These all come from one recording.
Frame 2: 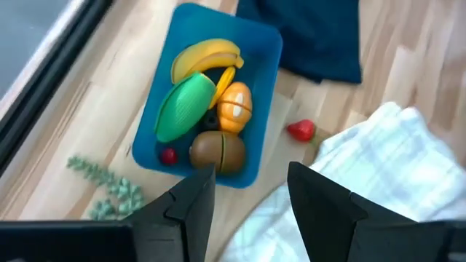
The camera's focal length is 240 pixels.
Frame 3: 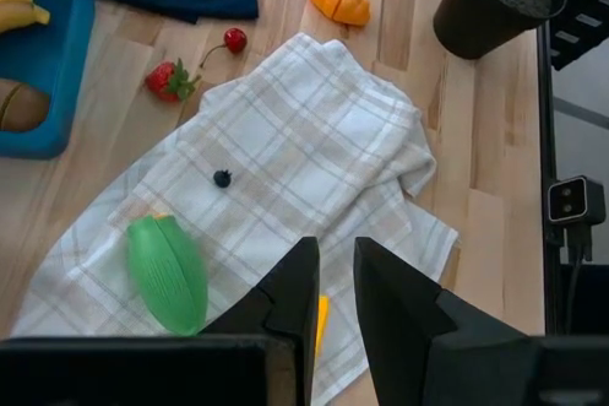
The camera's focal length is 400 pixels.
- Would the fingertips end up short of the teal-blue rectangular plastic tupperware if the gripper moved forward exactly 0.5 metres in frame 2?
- no
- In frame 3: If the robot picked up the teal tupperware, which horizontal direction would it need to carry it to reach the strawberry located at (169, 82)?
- right
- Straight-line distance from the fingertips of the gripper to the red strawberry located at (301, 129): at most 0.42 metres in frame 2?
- yes
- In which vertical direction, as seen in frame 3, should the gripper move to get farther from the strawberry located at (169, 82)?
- down
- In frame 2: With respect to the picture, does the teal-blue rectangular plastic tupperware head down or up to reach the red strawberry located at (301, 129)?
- down
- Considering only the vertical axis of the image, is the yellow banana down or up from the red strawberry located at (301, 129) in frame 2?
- up
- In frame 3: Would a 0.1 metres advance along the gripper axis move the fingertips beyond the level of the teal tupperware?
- no
